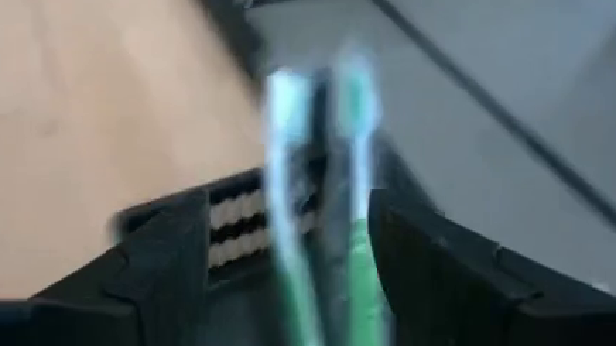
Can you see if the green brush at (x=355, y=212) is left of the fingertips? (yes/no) no
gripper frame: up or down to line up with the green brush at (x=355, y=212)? Down.
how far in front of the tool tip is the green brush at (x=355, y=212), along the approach 5.3cm forward.
